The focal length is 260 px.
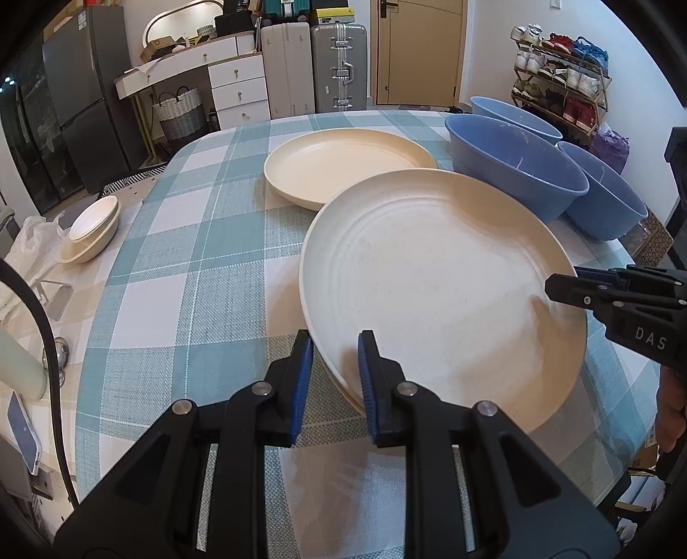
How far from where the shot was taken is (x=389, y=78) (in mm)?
2421

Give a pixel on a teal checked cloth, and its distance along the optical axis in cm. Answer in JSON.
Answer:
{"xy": [193, 266], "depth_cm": 26.7}

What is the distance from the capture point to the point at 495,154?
33.0 centimetres

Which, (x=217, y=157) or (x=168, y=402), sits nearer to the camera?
(x=168, y=402)

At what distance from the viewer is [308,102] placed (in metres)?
1.935

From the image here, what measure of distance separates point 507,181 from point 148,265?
420mm

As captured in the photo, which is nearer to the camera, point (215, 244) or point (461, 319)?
point (461, 319)

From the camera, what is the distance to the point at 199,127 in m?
1.898

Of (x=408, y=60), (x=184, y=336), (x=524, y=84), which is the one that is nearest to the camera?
(x=184, y=336)

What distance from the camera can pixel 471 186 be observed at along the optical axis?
0.775ft

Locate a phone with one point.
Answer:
(23,430)

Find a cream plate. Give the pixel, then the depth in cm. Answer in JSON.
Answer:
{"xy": [437, 280], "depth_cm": 21.1}

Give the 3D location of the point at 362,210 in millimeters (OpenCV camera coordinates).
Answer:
(20, -50, 221)

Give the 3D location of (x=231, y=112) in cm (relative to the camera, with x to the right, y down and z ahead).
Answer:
(-92.6, -134.6, 183.5)

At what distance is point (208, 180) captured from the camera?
39.6cm

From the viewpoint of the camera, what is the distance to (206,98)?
6.088ft

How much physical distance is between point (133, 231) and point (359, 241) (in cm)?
35.9

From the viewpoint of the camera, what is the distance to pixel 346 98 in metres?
1.940

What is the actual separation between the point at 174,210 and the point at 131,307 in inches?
6.99

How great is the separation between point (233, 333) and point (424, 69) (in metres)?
3.434
